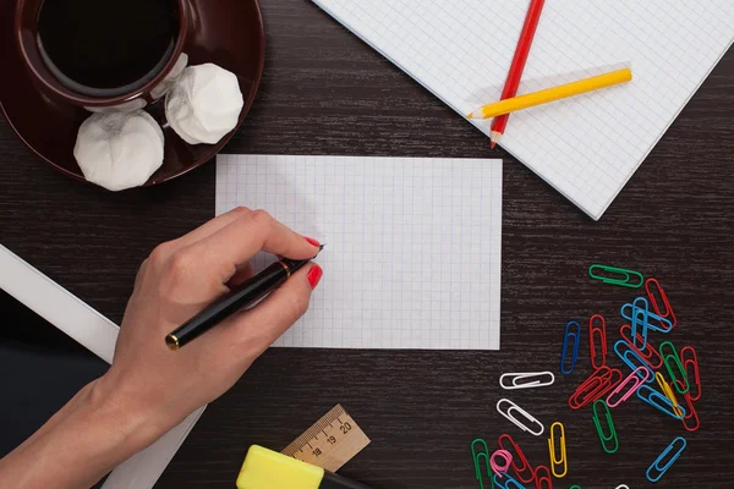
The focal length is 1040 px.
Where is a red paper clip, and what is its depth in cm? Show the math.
Position in the image: (695, 369)
Endpoints: (685, 346), (699, 399)
Apparent size = sqrt((699 - 685)**2 + (399 - 346)**2) = 55 px
Actual size ~ 2.9 cm
Depth = focal length * actual size / apparent size = 1040 * 2.9 / 55 = 54.8 cm
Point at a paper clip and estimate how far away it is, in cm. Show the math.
Position in the image: (525, 378)
Endpoints: (499, 382), (554, 378)
Apparent size = sqrt((554 - 499)**2 + (382 - 378)**2) = 55 px
Actual size ~ 2.9 cm
Depth = focal length * actual size / apparent size = 1040 * 2.9 / 55 = 54.8 cm
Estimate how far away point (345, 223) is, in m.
0.551
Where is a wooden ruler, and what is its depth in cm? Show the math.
Position in the image: (329, 441)
Endpoints: (284, 454), (361, 429)
Apparent size = sqrt((361 - 284)**2 + (454 - 429)**2) = 81 px
Actual size ~ 4.3 cm
Depth = focal length * actual size / apparent size = 1040 * 4.3 / 81 = 55.2 cm
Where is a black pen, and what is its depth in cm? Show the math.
Position in the image: (235, 301)
Endpoints: (166, 344), (322, 245)
Apparent size = sqrt((322 - 166)**2 + (344 - 245)**2) = 185 px
Actual size ~ 8.4 cm
Depth = focal length * actual size / apparent size = 1040 * 8.4 / 185 = 47.2 cm
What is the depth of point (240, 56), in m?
0.516
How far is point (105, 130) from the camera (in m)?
0.510
